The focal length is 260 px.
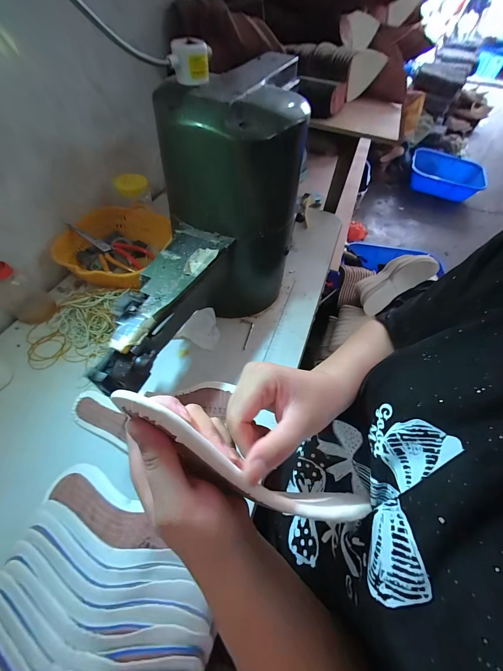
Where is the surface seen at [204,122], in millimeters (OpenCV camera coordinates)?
(-52, -234, 288)

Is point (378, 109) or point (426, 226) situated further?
point (426, 226)

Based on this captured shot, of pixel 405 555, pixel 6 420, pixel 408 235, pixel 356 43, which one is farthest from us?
pixel 408 235

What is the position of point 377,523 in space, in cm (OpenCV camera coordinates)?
(8.9, 13.2, 18.4)

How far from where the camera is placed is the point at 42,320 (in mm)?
492

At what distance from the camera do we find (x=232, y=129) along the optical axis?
0.290 meters

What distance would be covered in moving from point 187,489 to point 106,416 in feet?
0.974

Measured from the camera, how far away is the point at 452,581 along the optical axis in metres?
0.146

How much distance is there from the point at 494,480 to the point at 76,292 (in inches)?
25.17

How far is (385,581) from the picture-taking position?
163 mm

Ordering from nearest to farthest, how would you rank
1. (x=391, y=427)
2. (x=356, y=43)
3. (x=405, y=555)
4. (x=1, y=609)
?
(x=405, y=555), (x=391, y=427), (x=1, y=609), (x=356, y=43)

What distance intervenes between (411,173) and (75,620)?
279.0cm

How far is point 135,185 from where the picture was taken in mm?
591

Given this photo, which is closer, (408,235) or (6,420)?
(6,420)

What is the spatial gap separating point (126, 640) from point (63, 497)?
0.168 meters

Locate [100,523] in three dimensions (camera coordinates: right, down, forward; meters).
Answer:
(-0.177, 0.220, 0.306)

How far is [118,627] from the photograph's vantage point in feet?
0.794

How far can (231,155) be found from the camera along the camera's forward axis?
318mm

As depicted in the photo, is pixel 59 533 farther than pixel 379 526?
Yes

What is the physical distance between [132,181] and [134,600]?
0.703 metres

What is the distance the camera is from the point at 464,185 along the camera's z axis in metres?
1.996

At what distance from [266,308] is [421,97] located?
215.8cm

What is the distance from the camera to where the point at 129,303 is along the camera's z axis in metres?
0.289
